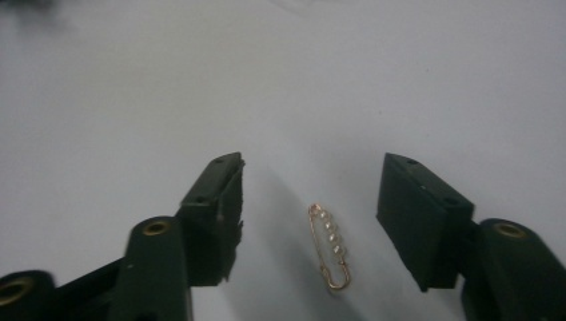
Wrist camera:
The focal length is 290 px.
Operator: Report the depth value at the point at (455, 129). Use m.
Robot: About 0.150 meters
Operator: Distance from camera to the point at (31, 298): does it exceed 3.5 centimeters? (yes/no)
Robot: Yes
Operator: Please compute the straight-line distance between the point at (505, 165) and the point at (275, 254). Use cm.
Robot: About 11.5 centimeters
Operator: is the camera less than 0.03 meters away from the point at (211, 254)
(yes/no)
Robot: No
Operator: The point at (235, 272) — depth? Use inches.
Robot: About 5.0 inches
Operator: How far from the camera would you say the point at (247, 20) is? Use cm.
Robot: About 23.6 centimeters
